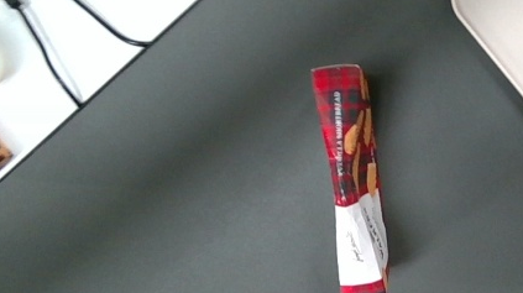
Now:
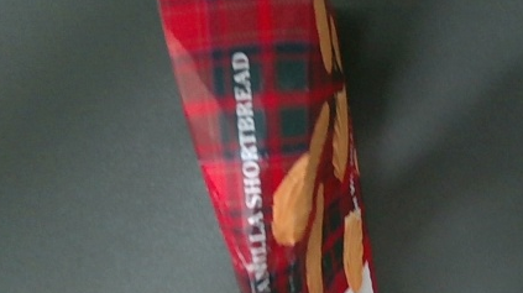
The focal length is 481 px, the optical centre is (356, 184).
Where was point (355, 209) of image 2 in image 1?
[373, 162]
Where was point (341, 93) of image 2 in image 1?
[368, 109]
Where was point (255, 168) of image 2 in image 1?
[340, 126]
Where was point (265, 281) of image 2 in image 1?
[341, 162]
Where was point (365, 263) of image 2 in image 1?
[376, 188]
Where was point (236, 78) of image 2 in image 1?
[335, 99]
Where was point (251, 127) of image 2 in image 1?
[339, 114]
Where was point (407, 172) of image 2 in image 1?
[397, 148]
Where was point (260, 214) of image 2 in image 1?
[340, 141]
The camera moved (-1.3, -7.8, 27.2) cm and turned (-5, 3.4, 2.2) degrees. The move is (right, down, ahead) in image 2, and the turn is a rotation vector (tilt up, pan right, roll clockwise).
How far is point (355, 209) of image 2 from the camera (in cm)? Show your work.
In image 1: (373, 162)
Lens distortion: small
Without the rotation = (373, 162) rotated by (5, -3.4, -2.2) degrees = (343, 120)
Disparity in y = 120 − 209 = -89 px
Pixels from centre = 120 − 184 = -64 px
Depth = (focal length × move down − pixels from centre × move ahead) ÷ disparity = (481 × (-7.8) − (-64) × 27.2) ÷ (-89) = (-3751.8 − (-1740.8)) ÷ (-89) = -2011 ÷ (-89) = 22.6 cm
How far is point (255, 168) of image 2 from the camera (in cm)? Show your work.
In image 1: (340, 126)
Lens distortion: small
Without the rotation = (340, 126) rotated by (5, -3.4, -2.2) degrees = (308, 84)
Disparity in y = 84 − 168 = -84 px
Pixels from centre = 84 − 184 = -100 px
Depth = (focal length × move down − pixels from centre × move ahead) ÷ disparity = (481 × (-7.8) − (-100) × 27.2) ÷ (-84) = (-3751.8 − (-2720)) ÷ (-84) = -1031.8 ÷ (-84) = 12.3 cm
